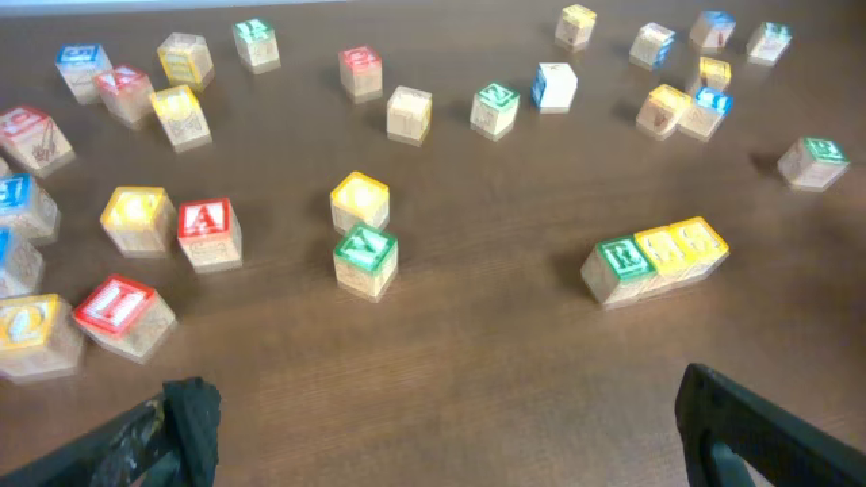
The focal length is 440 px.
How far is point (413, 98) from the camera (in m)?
0.37
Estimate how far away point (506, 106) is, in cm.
38.1
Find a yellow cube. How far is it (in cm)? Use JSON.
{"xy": [696, 237], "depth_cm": 30.2}
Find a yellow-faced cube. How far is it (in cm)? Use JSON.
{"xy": [140, 210], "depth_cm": 27.5}
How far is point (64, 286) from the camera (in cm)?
27.2
